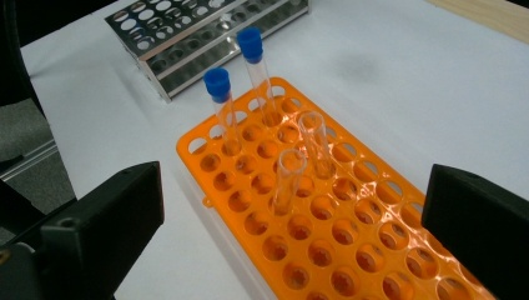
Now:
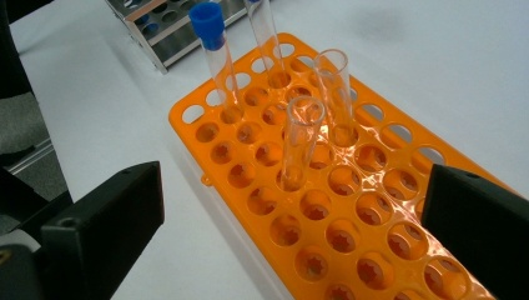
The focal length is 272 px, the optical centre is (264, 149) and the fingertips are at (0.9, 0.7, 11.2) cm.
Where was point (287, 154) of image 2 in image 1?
[278, 185]
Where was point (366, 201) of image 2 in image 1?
[341, 224]
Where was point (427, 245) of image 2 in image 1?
[387, 261]
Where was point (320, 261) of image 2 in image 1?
[302, 274]
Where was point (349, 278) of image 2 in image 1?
[326, 287]
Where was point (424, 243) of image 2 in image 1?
[384, 259]
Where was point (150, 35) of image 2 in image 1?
[158, 71]
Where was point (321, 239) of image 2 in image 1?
[303, 255]
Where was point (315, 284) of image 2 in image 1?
[298, 292]
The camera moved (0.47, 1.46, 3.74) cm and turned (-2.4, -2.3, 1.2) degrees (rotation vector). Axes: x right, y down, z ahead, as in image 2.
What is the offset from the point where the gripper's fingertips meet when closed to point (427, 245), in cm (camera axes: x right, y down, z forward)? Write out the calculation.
Same point in image 1: (387, 261)
Lens distortion: small
Corrected for the turn = (387, 261) rotated by (2.4, 2.3, -1.2) degrees = (401, 247)
Disparity in x = 401 − 427 = -26 px
Pixels from centre = 401 − 264 = 137 px
Depth = (focal length × move right − pixels from centre × move ahead) / disparity = (272 × 0.47 − 137 × 3.74) / (-26) = (127.84 − 512.38) / (-26) = -384.54 / (-26) = 14.8 cm
Right of the camera ≈ 9.0 cm
Down from the camera ≈ 5.3 cm
Offset = (right, down, depth) − fingertips = (9.0, 5.3, 14.8) − (0.9, 0.7, 11.2) = (8.1, 4.6, 3.6) cm
Between the fingers? no
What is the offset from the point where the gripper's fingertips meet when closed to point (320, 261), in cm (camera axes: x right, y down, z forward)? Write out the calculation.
Same point in image 1: (302, 274)
Lens distortion: small
Corrected for the turn = (302, 274) rotated by (2.4, 2.3, -1.2) degrees = (315, 260)
Disparity in x = 315 − 320 = -5 px, too small to triangulate
Depth by eye ≈ 14.8 cm
Right of the camera = (x − centre x) × depth / focal length = (320 − 264) × 14.8 / 272 = 3.0 cm
Down from the camera = (y − centre y) × depth / focal length = (261 − 149) × 14.8 / 272 = 6.1 cm
Offset = (right, down, depth) − fingertips = (3.0, 6.1, 14.8) − (0.9, 0.7, 11.2) = (2.1, 5.4, 3.6) cm
Between the fingers? no
